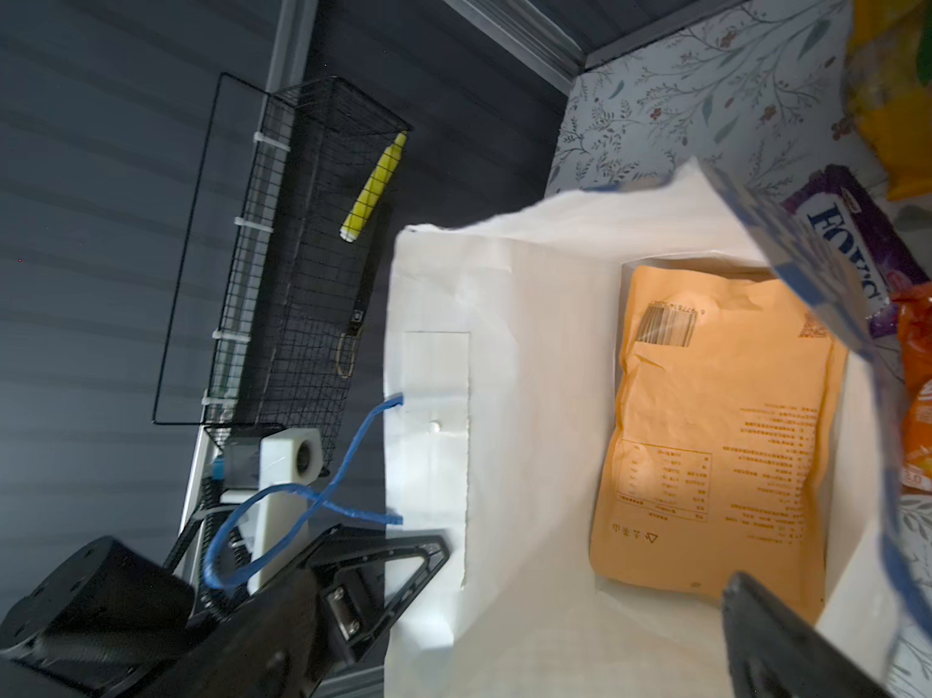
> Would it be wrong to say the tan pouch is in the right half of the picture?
No
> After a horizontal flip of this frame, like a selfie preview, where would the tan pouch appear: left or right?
Left
